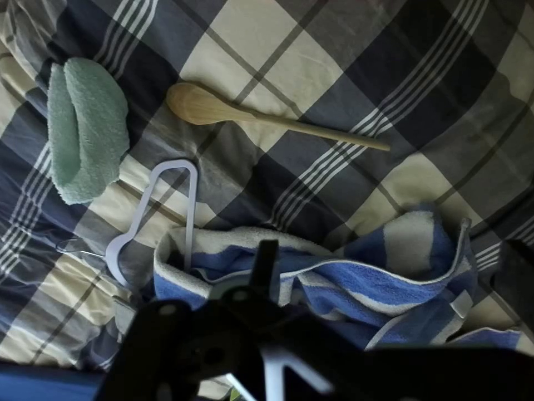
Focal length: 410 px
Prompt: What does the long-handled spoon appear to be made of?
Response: Wood

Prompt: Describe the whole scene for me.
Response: Several household items lie on a plaid bedspread in dim light, including a spoon, a pale plastic hanger, a folded mint-green cloth and a blue and white striped towel. The dark, out-of-focus parts of a gripper cover much of the bottom of the view.

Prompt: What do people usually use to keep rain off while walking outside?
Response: An umbrella

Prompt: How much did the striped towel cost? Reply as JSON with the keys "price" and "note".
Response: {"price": null, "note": "The photo doesn't show what the towel cost."}

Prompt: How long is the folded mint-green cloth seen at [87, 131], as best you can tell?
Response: Approximately 179 millimetres

